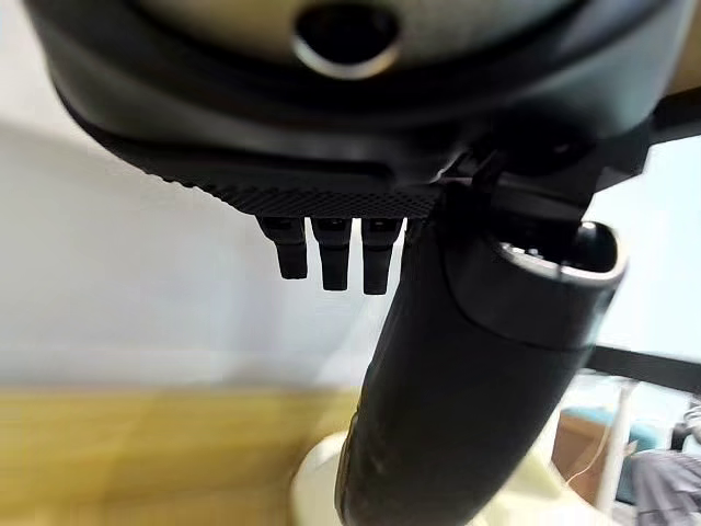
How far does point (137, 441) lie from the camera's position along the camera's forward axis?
224 millimetres

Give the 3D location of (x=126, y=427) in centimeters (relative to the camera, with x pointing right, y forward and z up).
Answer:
(-15.8, 22.0, -10.0)

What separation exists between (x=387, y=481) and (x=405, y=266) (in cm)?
5.5

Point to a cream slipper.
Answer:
[318, 482]

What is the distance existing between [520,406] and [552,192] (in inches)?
1.57

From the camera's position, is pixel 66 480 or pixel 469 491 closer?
pixel 469 491

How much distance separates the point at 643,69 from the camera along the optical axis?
4.6 centimetres

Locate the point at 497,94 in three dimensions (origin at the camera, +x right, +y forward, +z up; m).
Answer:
(0.019, 0.047, 0.026)

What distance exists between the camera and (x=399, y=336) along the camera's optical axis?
69 millimetres

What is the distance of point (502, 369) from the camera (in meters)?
0.061

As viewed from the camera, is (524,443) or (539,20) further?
(524,443)

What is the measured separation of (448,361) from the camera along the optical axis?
0.063m

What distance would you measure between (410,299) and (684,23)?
58 mm

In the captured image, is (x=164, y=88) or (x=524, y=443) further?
(x=524, y=443)

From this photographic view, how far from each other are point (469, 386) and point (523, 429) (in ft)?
0.050

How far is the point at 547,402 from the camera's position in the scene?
6.4 cm

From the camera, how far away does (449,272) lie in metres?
0.058

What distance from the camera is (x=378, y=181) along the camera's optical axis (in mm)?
63
